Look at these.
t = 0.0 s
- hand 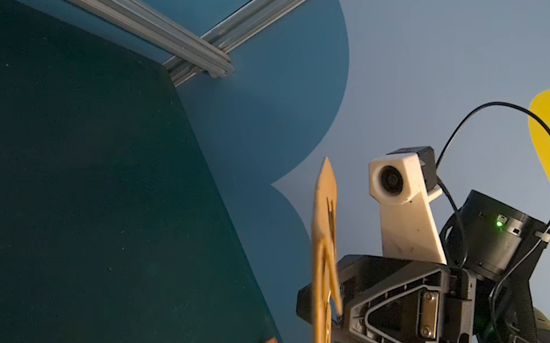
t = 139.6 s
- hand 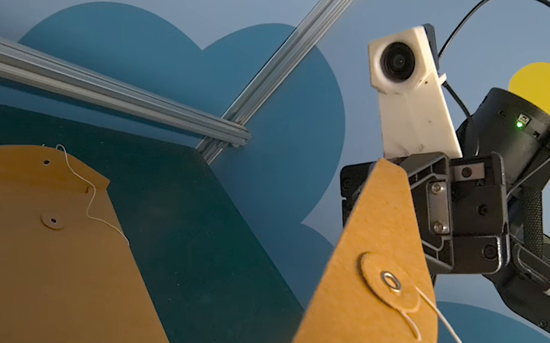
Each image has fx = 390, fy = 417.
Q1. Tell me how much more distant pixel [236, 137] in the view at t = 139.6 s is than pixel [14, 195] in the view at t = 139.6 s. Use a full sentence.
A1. Depth-wise, pixel [236, 137] in the view at t = 139.6 s exceeds pixel [14, 195] in the view at t = 139.6 s by 37.7 cm.

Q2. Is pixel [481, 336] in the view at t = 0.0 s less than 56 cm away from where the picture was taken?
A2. Yes.

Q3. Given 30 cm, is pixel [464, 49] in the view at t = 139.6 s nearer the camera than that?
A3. No.

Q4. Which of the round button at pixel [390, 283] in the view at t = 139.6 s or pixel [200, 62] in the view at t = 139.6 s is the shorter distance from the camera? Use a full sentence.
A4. Between the round button at pixel [390, 283] in the view at t = 139.6 s and pixel [200, 62] in the view at t = 139.6 s, the one that comes first in depth is the round button at pixel [390, 283] in the view at t = 139.6 s.

